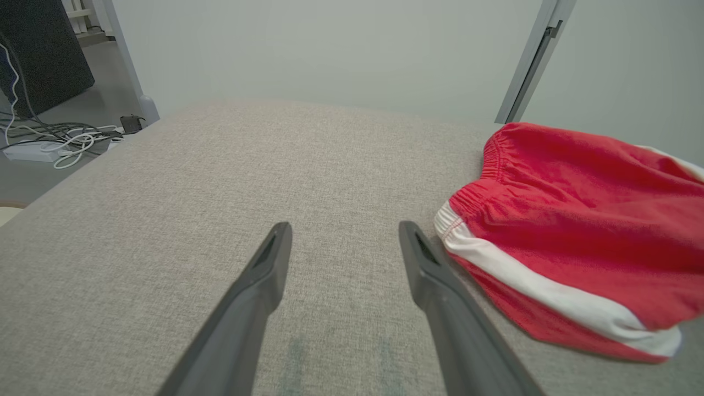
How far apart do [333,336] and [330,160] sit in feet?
0.575

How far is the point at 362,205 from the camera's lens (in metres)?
0.225

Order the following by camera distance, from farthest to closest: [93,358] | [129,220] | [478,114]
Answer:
[478,114], [129,220], [93,358]

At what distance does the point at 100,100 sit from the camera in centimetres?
124.5

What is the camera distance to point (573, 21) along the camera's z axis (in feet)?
1.821

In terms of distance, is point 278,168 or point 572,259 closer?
point 572,259

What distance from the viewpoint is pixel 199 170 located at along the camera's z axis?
25.8 cm

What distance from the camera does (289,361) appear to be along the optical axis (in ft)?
0.466

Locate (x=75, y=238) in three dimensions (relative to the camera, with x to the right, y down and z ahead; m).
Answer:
(-0.205, 0.021, 0.193)

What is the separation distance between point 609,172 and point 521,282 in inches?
5.79

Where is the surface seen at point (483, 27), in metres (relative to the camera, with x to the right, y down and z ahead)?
(0.288, -0.397, 0.574)

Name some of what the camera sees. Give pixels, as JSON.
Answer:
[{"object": "dark cabinet", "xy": [44, 50]}]

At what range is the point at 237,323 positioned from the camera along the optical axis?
66 millimetres

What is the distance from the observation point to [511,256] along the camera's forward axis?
0.166m

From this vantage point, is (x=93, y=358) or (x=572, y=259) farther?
(x=572, y=259)

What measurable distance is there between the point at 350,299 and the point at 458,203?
91 mm

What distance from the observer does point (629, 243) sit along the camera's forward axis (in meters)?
0.151

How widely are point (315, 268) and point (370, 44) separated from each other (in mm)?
610
